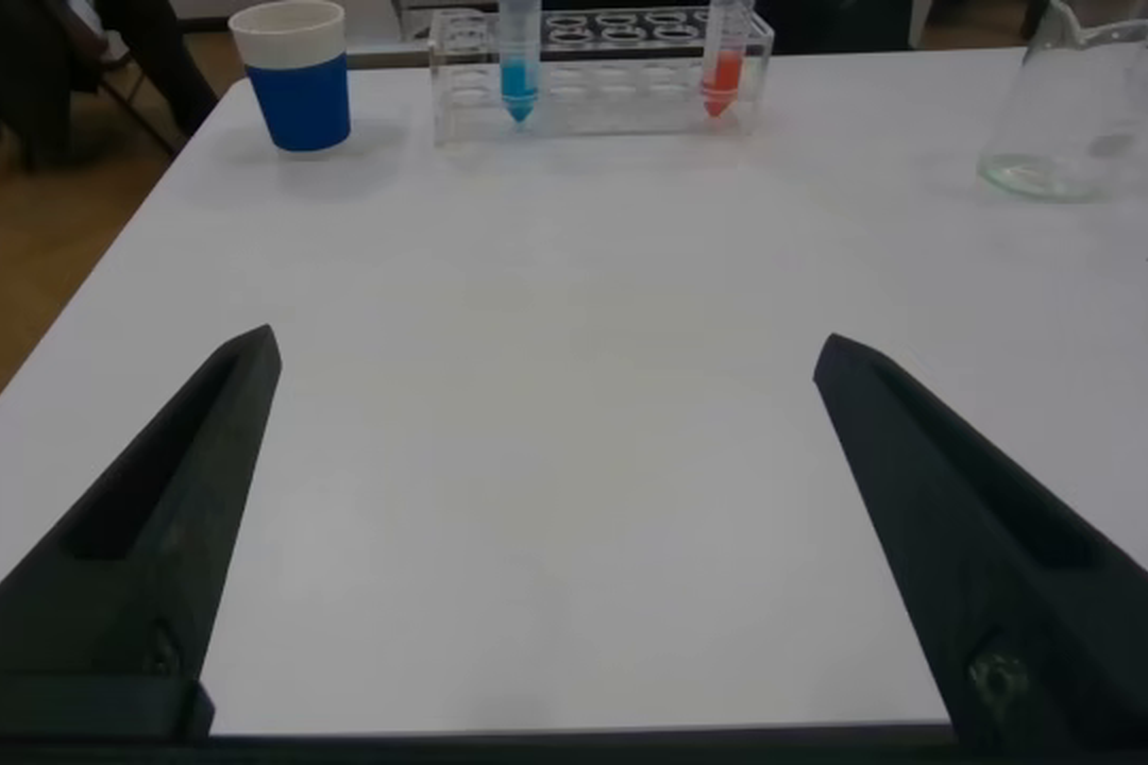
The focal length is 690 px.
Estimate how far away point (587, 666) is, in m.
0.227
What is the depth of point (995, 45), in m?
2.648
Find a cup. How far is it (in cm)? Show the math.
Location: (302, 103)
Endpoints: (248, 79), (346, 72)
Apparent size = √((346 - 248)² + (79 - 72)²) = 98 px
Physical size ≈ 6.5 cm
Depth = focal length × physical size / apparent size = 690 × 6.5 / 98 = 45.8 cm
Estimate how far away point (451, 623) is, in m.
0.240
